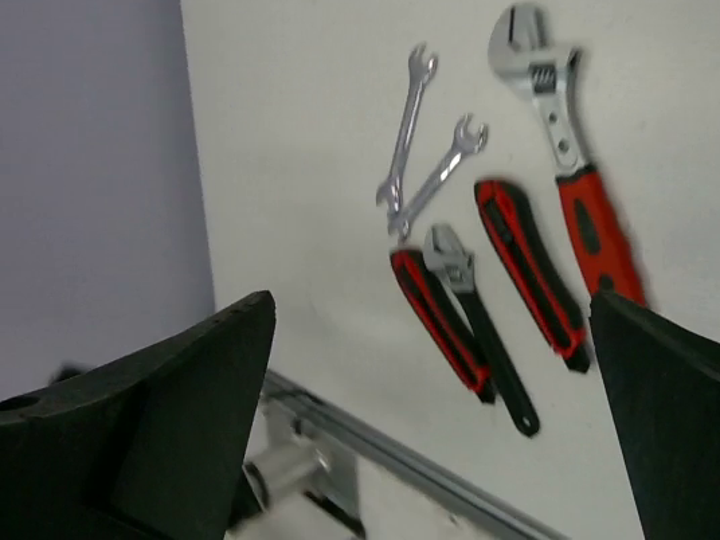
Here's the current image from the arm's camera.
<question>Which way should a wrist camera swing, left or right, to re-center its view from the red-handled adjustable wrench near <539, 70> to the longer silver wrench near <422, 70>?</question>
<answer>left</answer>
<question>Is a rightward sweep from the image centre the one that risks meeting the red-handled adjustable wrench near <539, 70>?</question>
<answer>yes</answer>
